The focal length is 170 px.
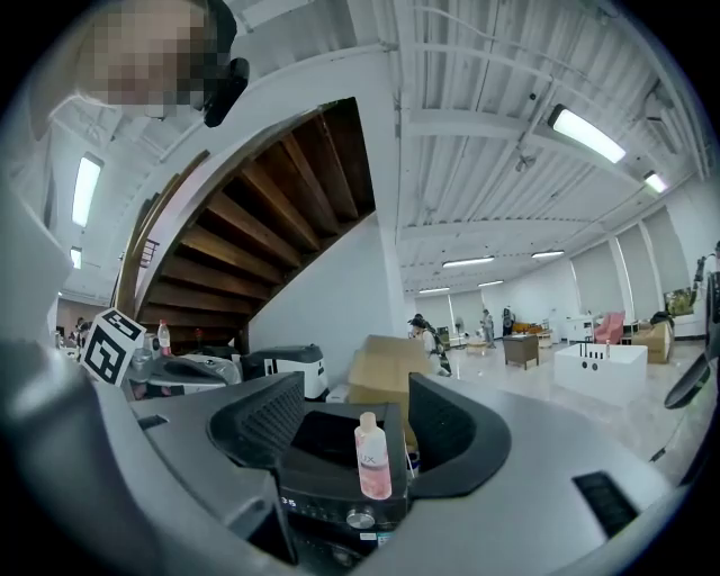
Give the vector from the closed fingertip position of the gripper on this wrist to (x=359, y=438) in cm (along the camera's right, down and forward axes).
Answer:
(1.1, 23.9, 16.0)

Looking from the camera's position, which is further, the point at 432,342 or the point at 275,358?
the point at 432,342

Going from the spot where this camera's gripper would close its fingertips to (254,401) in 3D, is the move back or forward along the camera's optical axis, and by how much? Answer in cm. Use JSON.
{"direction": "back", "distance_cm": 4.9}

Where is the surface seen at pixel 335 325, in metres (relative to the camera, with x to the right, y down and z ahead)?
(-0.226, 0.390, 1.738)

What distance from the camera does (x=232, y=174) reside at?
65.6 centimetres

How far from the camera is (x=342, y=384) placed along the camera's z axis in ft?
5.230

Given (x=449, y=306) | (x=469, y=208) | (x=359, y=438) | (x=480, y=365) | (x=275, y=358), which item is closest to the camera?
(x=359, y=438)

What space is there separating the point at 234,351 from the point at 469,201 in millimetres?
3357

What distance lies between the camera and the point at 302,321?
5.833 ft

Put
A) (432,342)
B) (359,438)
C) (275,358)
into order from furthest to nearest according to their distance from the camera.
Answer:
1. (432,342)
2. (275,358)
3. (359,438)

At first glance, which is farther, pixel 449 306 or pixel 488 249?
pixel 449 306

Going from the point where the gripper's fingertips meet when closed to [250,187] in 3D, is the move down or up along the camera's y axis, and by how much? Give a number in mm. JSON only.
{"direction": "up", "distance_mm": 653}

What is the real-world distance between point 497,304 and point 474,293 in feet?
2.568

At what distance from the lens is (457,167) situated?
1289 millimetres

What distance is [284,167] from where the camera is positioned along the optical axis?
2.878 feet

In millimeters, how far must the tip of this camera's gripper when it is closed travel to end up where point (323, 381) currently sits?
1555

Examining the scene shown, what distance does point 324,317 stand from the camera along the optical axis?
1.760 meters

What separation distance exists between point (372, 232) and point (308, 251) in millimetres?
745

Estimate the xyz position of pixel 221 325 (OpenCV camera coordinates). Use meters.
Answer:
(-1.478, 0.405, 1.529)

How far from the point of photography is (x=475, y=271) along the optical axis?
4.130 metres

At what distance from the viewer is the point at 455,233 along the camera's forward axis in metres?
2.299

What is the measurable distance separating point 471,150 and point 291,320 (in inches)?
97.28

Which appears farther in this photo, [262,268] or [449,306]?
[449,306]

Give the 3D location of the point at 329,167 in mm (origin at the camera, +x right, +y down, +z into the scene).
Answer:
(-209, -895, 1086)

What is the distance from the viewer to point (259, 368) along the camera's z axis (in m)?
1.188

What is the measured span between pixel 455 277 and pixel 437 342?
8.724ft

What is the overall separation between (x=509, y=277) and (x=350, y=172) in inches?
204.50
